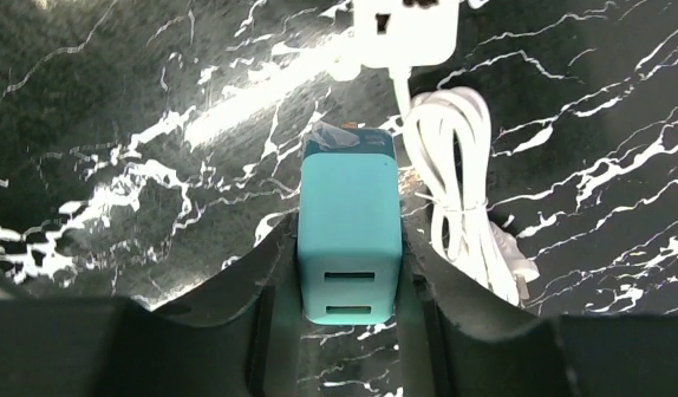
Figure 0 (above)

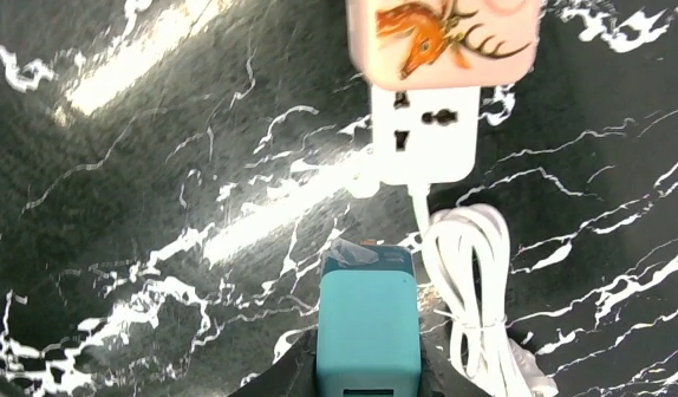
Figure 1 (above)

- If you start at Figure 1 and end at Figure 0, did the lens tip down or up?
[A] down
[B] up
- [A]
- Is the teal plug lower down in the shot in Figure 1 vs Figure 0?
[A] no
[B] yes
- [B]
